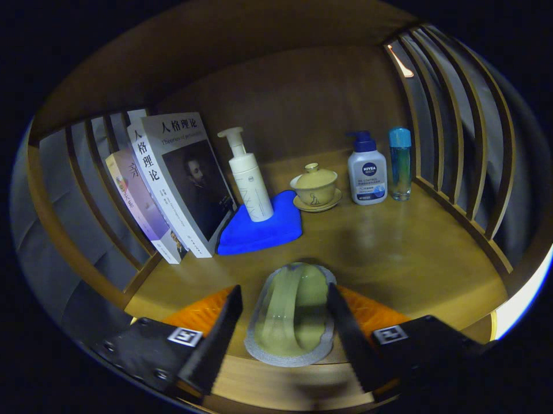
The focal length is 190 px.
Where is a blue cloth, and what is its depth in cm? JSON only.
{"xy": [247, 236], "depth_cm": 27.6}
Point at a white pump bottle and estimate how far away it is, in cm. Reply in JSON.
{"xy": [245, 168], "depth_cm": 27.5}
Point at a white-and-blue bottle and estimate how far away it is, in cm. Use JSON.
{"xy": [367, 161], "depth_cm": 25.8}
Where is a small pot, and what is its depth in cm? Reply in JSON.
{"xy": [314, 187], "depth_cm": 28.7}
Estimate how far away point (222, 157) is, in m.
0.36
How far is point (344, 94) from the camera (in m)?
0.27
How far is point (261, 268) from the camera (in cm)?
24.0
